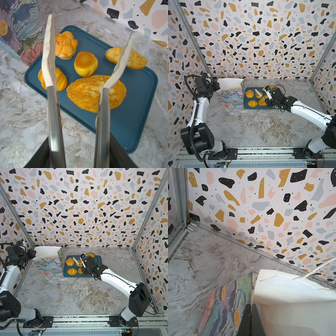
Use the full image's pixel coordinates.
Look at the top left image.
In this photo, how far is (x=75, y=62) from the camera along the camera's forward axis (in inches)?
10.49

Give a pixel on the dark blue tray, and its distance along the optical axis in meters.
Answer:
[137,94], 0.314 meters

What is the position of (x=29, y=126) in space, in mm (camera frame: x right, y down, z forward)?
(-152, 112, 257)

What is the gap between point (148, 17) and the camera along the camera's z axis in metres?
0.374

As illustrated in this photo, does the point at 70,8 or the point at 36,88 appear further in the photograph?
the point at 70,8

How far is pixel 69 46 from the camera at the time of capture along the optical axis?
0.941 feet

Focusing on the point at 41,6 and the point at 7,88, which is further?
the point at 41,6

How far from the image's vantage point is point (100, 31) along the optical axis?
39.0 cm

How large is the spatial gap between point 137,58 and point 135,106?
140mm

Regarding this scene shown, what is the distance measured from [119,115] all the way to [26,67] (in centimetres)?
33.1

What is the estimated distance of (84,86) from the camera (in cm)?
24.6

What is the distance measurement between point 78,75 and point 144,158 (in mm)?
285

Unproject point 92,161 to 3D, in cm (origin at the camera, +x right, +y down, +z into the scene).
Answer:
(2.1, 18.9, 25.0)

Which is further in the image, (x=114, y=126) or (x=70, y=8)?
(x=70, y=8)

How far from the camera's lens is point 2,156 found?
0.230 meters

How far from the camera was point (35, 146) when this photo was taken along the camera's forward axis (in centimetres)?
24.5

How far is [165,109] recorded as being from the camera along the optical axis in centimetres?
31.5

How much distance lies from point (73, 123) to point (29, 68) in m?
0.211
